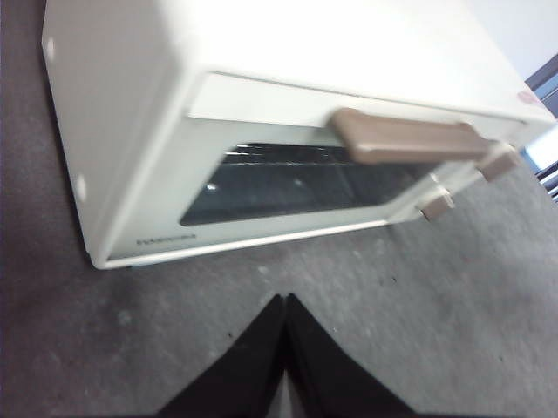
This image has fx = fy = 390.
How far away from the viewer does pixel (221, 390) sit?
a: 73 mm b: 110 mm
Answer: a
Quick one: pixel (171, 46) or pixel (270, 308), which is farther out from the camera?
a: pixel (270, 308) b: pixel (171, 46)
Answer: b
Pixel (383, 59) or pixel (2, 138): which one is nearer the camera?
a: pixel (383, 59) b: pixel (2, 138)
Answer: a
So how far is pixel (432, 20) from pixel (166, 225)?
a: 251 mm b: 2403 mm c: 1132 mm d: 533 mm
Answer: a
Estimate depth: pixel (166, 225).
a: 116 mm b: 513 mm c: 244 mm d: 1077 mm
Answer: c
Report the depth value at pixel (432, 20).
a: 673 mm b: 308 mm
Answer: b
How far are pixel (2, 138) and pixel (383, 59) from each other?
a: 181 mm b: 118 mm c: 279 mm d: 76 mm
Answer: c
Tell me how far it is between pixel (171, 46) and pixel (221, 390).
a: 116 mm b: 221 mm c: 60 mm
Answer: a
